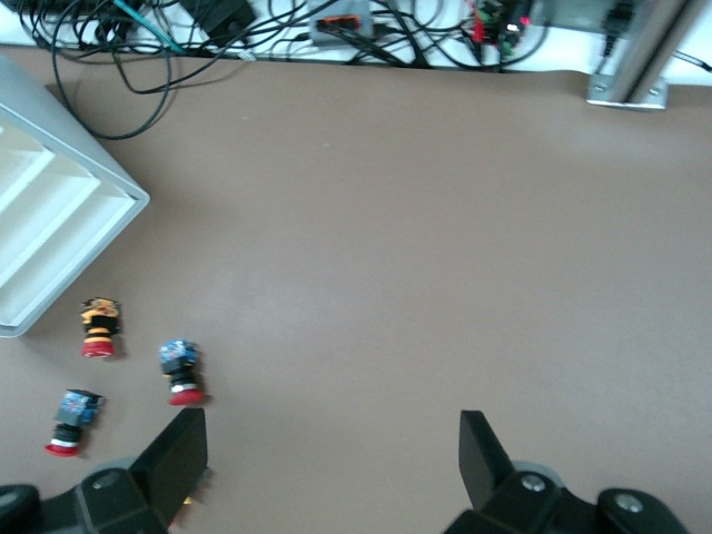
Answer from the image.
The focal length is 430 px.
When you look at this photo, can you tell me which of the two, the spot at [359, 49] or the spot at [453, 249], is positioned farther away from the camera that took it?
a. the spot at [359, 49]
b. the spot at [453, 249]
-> a.
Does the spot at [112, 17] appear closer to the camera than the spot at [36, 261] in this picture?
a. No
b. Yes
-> a.
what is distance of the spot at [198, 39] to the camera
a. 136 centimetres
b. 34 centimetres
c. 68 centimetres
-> c.
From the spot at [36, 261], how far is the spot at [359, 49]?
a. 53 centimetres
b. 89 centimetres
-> a.
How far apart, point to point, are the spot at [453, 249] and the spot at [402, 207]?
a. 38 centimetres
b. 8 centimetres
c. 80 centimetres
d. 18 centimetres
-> b.
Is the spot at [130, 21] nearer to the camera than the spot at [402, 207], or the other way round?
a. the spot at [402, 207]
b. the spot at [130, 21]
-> a.
